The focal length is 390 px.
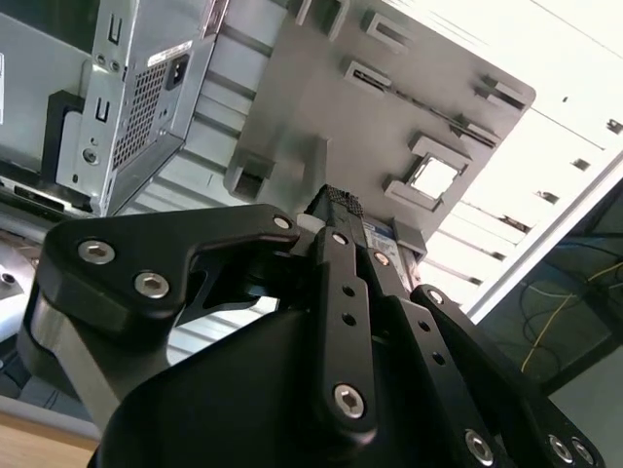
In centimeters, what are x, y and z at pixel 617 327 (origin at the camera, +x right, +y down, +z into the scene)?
(118.6, 37.0, 147.0)

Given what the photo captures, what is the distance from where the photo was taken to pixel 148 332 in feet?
0.23

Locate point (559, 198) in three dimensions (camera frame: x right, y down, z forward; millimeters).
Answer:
(251, -33, 385)

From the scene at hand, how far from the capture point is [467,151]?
13.81 inches

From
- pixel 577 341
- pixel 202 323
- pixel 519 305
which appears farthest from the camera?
pixel 577 341

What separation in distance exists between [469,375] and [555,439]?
24 mm

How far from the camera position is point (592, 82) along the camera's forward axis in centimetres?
32.6

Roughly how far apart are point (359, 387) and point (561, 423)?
0.06 meters

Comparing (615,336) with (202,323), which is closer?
(202,323)

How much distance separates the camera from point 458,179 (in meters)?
0.37

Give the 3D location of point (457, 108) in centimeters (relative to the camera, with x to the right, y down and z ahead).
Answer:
(12.8, -10.6, 33.4)

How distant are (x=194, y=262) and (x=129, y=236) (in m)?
0.01

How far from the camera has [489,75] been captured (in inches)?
12.54

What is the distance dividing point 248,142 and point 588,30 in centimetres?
29.6

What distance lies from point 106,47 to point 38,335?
13.9cm

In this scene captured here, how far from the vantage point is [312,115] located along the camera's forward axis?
344mm

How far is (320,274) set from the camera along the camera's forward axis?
0.329ft

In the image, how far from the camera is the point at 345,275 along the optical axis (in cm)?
10.4

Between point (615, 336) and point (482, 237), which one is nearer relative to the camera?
point (482, 237)

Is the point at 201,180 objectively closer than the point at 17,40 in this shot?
No

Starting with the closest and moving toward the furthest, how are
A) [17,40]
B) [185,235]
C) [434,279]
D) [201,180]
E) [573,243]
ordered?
[185,235] → [17,40] → [201,180] → [434,279] → [573,243]

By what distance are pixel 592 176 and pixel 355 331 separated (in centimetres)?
39.7

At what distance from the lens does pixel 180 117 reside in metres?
0.34
